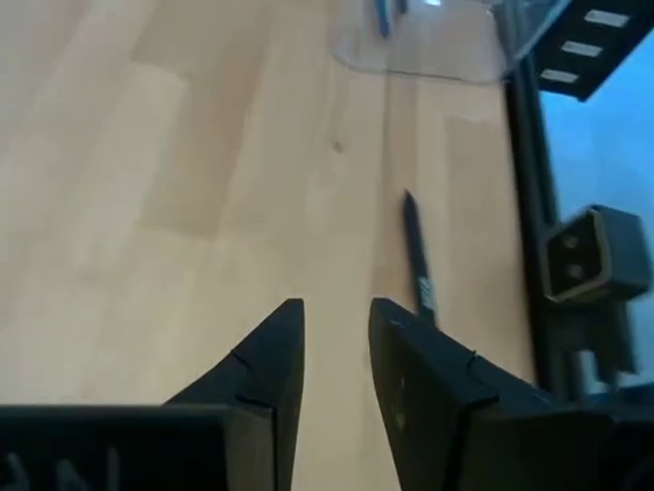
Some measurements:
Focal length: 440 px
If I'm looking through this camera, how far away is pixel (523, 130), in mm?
Somewhere near 342 mm.

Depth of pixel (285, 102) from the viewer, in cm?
It's 31.7 cm away.

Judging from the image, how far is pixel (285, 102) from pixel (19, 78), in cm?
approx 18.3 cm

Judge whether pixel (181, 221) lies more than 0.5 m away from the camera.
No.

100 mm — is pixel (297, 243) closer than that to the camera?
No.

